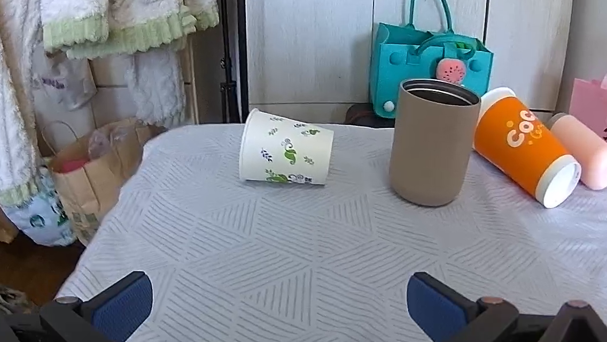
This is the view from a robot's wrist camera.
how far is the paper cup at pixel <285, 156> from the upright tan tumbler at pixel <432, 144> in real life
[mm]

Roughly 129 mm in a straight line.

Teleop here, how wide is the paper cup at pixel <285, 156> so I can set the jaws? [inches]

3.2 in, roughly.

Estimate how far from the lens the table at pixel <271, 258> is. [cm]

29.6 cm from the camera.

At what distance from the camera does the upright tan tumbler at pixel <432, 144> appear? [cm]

The camera is 31.6 cm from the upright tan tumbler at pixel <432, 144>.

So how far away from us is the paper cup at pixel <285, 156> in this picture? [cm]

It's roughly 35.3 cm from the lens.

